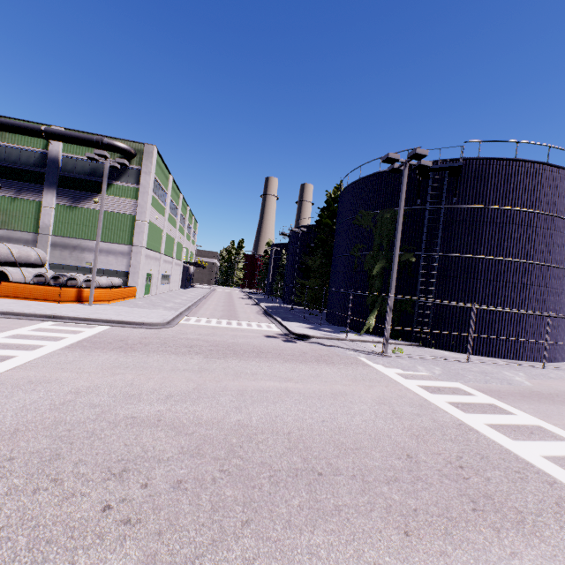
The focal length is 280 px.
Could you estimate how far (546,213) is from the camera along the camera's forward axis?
1738 centimetres

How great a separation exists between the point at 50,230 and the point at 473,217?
3433 cm

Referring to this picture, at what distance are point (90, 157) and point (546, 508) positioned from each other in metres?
24.9

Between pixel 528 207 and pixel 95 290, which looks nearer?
pixel 528 207

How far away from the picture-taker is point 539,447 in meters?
6.66

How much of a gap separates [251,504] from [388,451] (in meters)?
3.15

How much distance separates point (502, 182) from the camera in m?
17.3

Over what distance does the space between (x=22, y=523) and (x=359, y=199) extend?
23409 millimetres

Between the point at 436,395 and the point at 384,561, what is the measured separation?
23.9 ft

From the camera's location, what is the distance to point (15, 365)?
26.0 feet

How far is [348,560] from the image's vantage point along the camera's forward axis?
3314 millimetres

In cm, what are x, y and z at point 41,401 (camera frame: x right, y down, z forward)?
(-525, 259, 616)

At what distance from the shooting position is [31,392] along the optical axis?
650cm

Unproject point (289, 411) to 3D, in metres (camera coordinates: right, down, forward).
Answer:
(0.16, 3.21, 7.02)

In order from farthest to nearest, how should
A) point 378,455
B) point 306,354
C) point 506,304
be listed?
point 506,304
point 306,354
point 378,455

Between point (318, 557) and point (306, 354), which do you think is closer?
point (318, 557)

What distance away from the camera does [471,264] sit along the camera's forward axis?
57.5 feet

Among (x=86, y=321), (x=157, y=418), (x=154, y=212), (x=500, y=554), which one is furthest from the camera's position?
(x=154, y=212)

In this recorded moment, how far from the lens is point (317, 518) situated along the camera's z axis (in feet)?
12.7

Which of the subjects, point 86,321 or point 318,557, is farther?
point 86,321

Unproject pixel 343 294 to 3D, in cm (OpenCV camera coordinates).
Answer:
(506, 98, 2330)

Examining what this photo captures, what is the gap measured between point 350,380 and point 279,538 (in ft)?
22.9

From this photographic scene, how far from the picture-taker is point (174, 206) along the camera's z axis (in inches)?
1606
